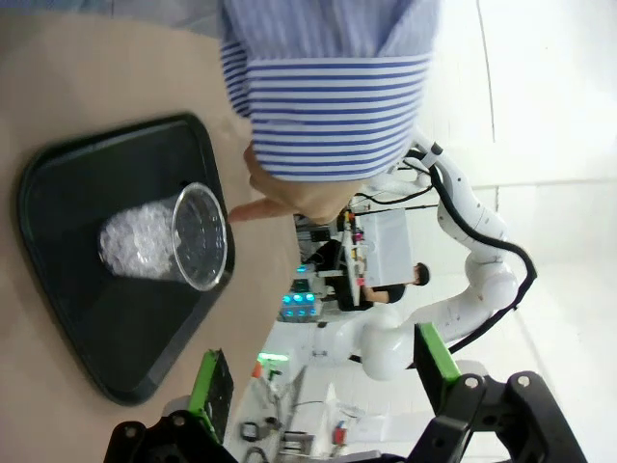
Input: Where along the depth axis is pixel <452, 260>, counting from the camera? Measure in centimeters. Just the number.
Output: 388.3
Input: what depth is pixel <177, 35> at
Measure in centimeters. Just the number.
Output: 40.0
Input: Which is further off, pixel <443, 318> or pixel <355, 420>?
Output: pixel <355, 420>
